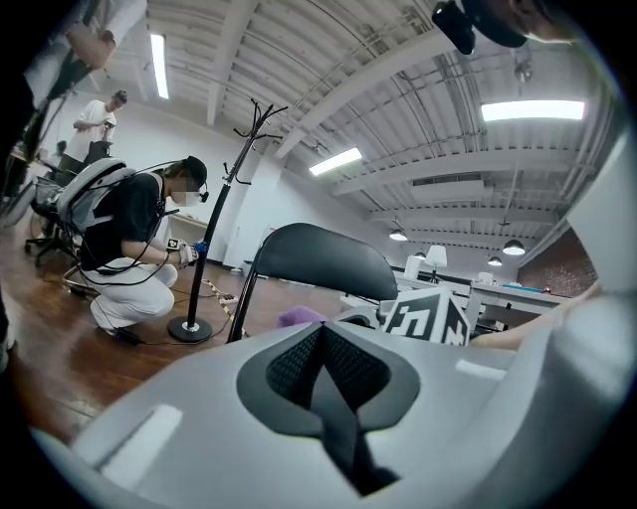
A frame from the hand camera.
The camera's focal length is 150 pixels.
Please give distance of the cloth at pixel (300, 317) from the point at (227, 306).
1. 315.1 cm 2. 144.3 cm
2. 144.3 cm

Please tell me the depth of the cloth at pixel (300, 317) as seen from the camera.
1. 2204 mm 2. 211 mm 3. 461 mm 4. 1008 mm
2. 211 mm

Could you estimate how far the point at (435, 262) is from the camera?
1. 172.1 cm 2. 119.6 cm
2. 119.6 cm

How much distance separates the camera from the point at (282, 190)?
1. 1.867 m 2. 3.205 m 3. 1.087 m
2. 3.205 m

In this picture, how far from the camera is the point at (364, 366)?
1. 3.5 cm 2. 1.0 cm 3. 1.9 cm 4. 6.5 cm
4. 6.5 cm

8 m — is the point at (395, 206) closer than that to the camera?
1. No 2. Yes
2. Yes

